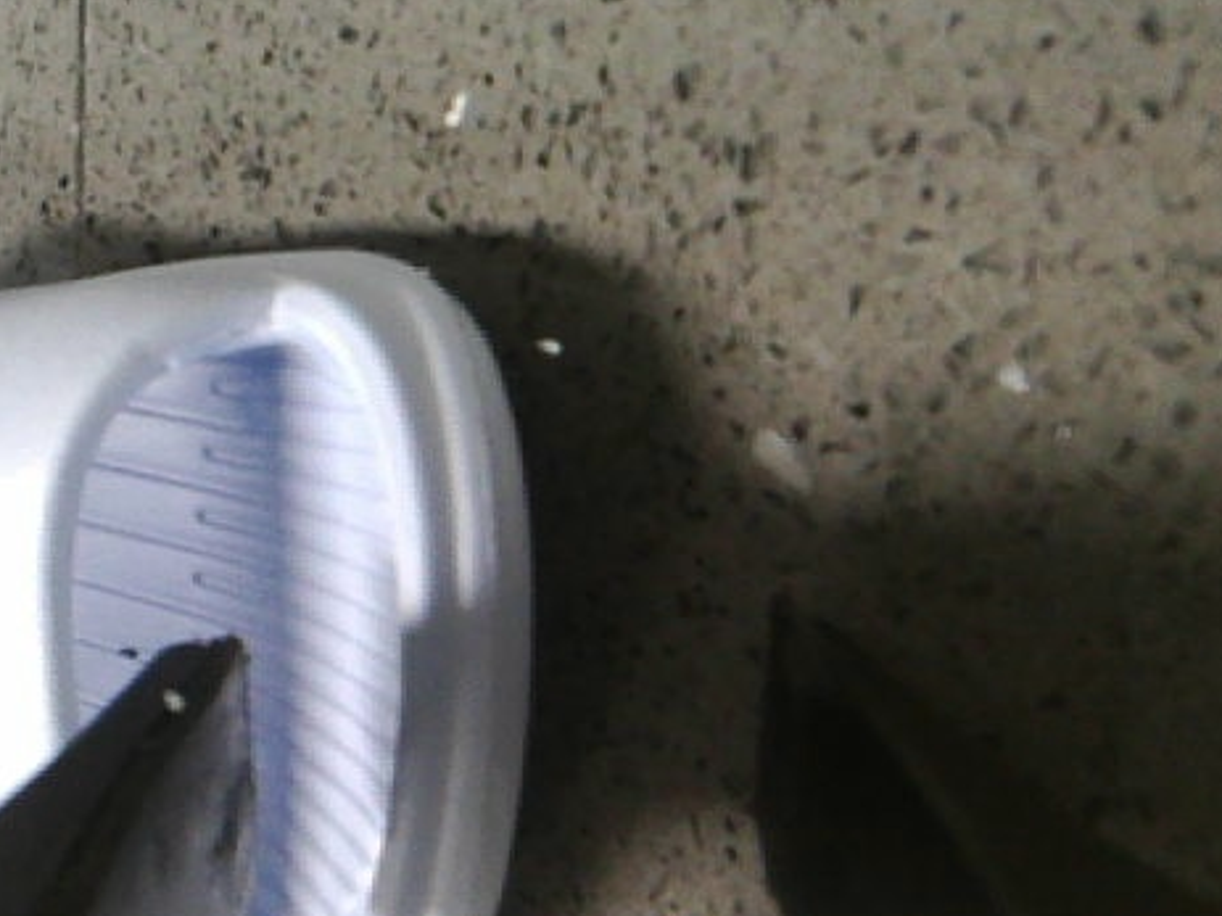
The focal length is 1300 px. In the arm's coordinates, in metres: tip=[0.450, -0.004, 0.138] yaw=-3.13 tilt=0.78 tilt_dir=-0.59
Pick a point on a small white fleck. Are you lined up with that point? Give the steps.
Small white fleck: pixel (777, 452)
Going straight down, the gripper lands at: (529, 725)
Gap right in the image: about 0.012 m
Gap up in the image: about 0.024 m
Image right, in the arm's axes = (cos(yaw), sin(yaw)) = (cos(-3.13), sin(-3.13)) = (-1.000, -0.012)
Image up, in the arm's axes = (-sin(yaw), cos(yaw)) = (0.012, -1.000)
Move = gap right * image right + gap up * image up = 0.012 * (-1.000, -0.012) + 0.024 * (0.012, -1.000) = (-0.012, -0.024) m
Goal = tip + move = (0.450, -0.004) + (-0.012, -0.024) = (0.438, -0.028) m
Length of the move = sqrt((-0.012)^2 + (-0.024)^2) = 0.027 m
Lined up (within 0.02 m)? 0.027 >= 0.02, so no
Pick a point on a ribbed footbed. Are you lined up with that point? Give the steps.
Ribbed footbed: pixel (230, 492)
Going straight down, the gripper lands at: (529, 725)
Gap right in the image: about -0.044 m
Gap up in the image: about 0.022 m
Image right, in the arm's axes = (cos(yaw), sin(yaw)) = (cos(-3.13), sin(-3.13)) = (-1.000, -0.012)
Image up, in the arm's axes = (-sin(yaw), cos(yaw)) = (0.012, -1.000)
Move = gap right * image right + gap up * image up = -0.044 * (-1.000, -0.012) + 0.022 * (0.012, -1.000) = (0.044, -0.021) m
Goal = tip + move = (0.450, -0.004) + (0.044, -0.021) = (0.494, -0.025) m
Length of the move = sqrt(0.044^2 + (-0.021)^2) = 0.049 m
Lined up (within 0.02 m)? 0.049 >= 0.02, so no
